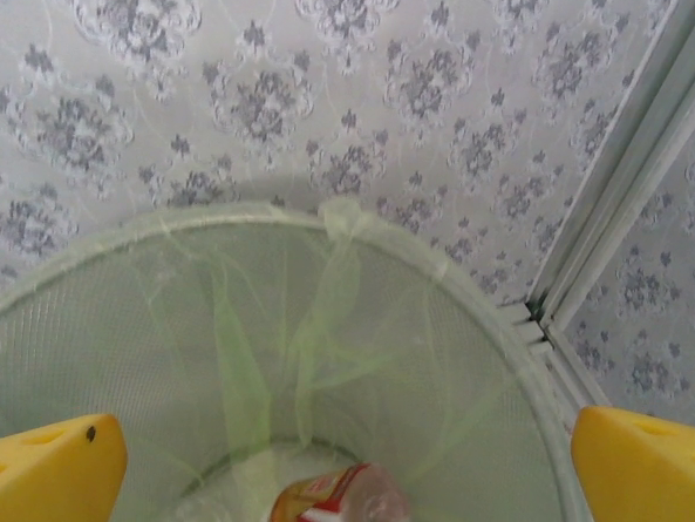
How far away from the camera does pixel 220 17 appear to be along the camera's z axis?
0.25m

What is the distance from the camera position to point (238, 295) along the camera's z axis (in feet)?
0.90

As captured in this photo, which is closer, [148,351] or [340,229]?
[340,229]

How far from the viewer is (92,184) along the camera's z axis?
303 mm

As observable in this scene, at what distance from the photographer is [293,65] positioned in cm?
28.2

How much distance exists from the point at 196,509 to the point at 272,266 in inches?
10.38

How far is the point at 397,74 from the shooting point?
1.005ft

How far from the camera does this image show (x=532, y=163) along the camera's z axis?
0.41 meters

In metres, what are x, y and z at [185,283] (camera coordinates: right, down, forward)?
(-0.092, 0.013, 0.260)

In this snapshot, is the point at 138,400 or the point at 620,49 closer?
the point at 138,400

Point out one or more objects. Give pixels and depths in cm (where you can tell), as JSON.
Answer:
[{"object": "bin", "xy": [144, 331], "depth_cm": 26.5}, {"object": "liner", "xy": [332, 331], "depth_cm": 28.1}, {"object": "red label", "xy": [336, 509]}]

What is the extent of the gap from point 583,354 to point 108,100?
1.813 feet

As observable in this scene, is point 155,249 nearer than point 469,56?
Yes

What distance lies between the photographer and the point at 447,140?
14.14 inches

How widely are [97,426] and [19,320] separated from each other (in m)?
0.16

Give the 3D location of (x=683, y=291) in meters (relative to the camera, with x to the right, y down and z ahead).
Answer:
(0.297, 0.027, 0.403)

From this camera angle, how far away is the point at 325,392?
1.113 ft

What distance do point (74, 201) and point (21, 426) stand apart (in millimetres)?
152
